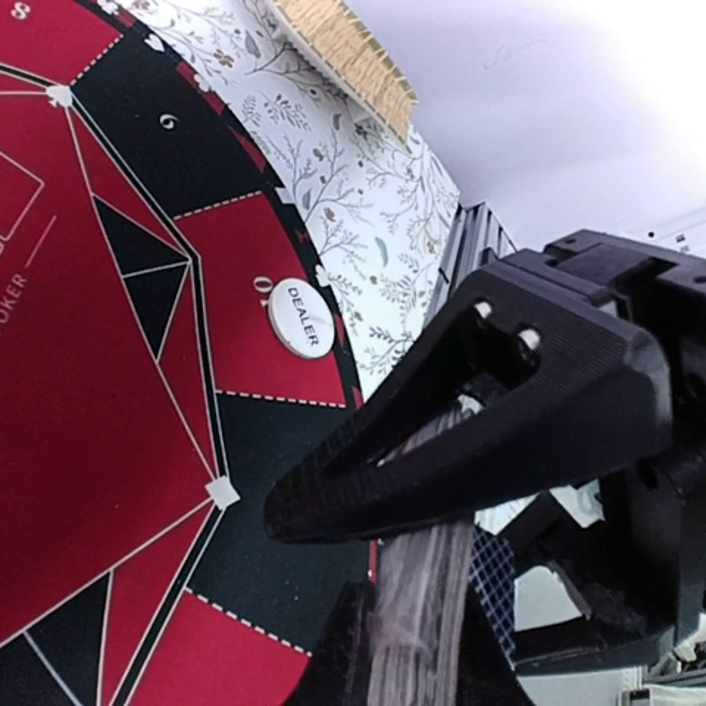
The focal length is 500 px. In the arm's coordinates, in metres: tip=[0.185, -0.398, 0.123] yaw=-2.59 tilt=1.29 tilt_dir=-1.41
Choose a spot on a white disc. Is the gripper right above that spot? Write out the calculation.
White disc: at (300, 315)
Going straight down, the gripper lands at: (151, 605)
Error right in the picture ≈ 0.045 m
Error up in the picture ≈ 0.163 m
Picture right, in the arm's axes = (cos(yaw), sin(yaw)) = (cos(-2.59), sin(-2.59)) = (-0.852, -0.524)
Picture up, in the arm's axes = (-sin(yaw), cos(yaw)) = (0.524, -0.852)
Move = error right × picture right + error up × picture up = 0.045 × (-0.852, -0.524) + 0.163 × (0.524, -0.852) = (0.047, -0.162) m
New position = tip + move = (0.185, -0.398) + (0.047, -0.162) = (0.232, -0.560) m
Distance to move = √(0.047² + (-0.162)²) = 0.169 m
Lined up (within 0.02 m)? 0.169 ≥ 0.02, so no
